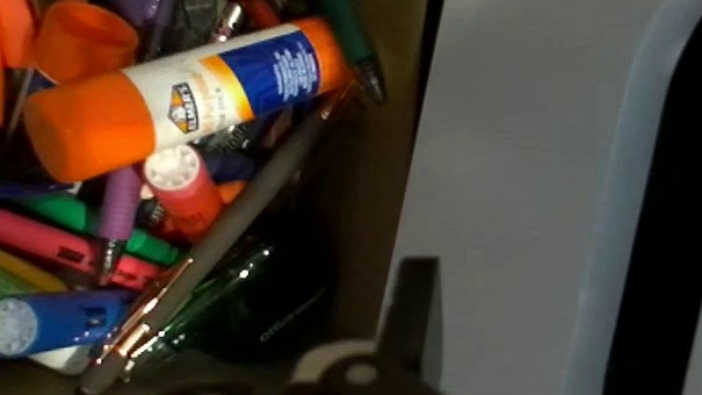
pixel (339,54) distance from the glue stick located at (190,98): 0.058 m.
Euclidean pixel (2,78)–pixel (500,169): 0.164 m.
lens-to-pixel (96,38) distance: 0.281 m.
the glue stick located at (190,98) camera range: 0.272 m.
pixel (339,54) depth: 0.303 m.
depth to pixel (236,177): 0.312 m.
farther item, pixel (2,78) vs pixel (544,193): Pixel (2,78).
